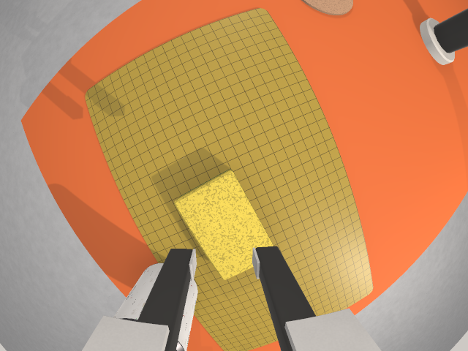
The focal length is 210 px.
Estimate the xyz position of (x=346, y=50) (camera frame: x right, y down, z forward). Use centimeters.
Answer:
(14.6, -16.1, 21.8)

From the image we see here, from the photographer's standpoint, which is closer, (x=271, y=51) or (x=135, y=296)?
(x=135, y=296)

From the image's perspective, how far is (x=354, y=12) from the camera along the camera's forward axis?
0.694 ft

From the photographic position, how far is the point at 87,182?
226 millimetres

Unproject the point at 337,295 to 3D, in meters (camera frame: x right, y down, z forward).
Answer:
(0.148, 0.171, 0.250)

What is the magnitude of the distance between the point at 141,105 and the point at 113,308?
1288 mm

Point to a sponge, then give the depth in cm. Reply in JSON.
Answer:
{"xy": [224, 223], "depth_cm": 20.5}

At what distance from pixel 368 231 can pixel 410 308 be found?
1.737 m

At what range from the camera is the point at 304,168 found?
0.752 feet

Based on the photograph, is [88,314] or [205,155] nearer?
[205,155]

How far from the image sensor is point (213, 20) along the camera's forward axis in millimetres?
211

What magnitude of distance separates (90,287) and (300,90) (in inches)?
54.34

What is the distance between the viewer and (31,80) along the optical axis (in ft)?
2.609

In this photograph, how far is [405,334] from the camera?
3.556ft

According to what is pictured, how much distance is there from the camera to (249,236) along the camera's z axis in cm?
20.8

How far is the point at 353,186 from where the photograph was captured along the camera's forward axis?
236 millimetres

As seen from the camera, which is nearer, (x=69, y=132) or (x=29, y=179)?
(x=69, y=132)

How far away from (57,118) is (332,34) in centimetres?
38.2
